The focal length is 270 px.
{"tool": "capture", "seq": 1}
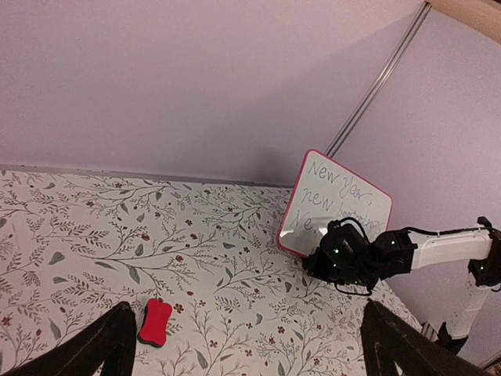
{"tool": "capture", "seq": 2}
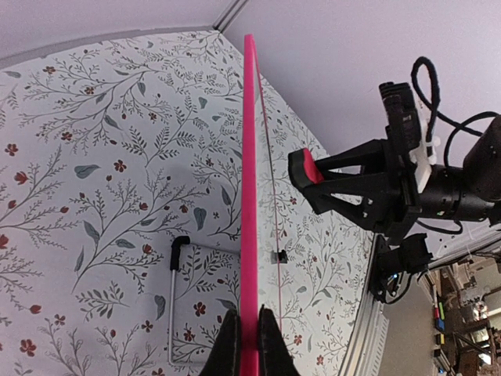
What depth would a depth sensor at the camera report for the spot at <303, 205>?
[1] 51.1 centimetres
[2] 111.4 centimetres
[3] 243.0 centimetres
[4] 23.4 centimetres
1

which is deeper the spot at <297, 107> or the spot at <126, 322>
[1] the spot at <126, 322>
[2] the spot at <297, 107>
2

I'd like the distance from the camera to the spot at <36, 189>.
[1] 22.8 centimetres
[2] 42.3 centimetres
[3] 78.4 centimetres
1

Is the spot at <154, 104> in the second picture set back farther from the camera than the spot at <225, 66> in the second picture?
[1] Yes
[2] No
2

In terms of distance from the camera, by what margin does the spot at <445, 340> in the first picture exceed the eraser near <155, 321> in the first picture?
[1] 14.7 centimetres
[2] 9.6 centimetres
1

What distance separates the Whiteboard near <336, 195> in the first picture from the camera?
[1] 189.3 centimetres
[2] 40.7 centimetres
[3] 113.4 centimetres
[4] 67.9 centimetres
4

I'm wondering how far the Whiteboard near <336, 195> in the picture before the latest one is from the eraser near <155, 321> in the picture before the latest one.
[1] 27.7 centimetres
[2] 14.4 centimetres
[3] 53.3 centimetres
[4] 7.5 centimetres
3

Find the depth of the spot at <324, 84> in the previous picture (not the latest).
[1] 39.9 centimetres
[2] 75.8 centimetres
2

